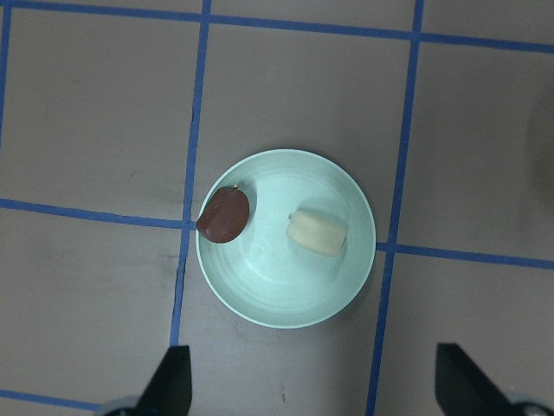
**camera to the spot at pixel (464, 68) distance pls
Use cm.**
~44.9 cm.

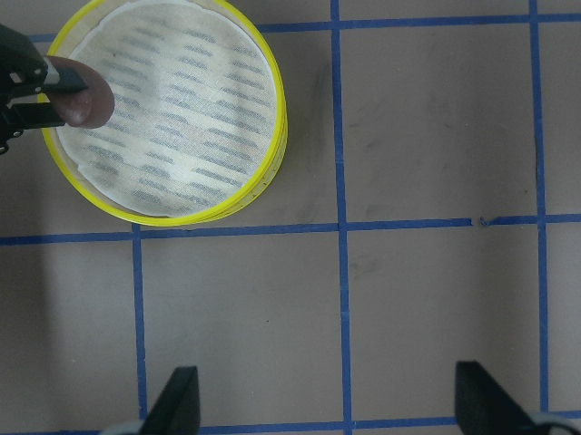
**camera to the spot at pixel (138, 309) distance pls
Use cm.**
~49.6 cm.

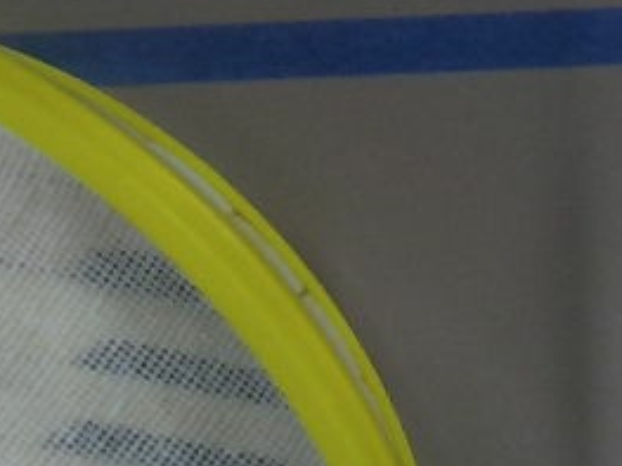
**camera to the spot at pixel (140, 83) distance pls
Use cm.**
~19.7 cm.

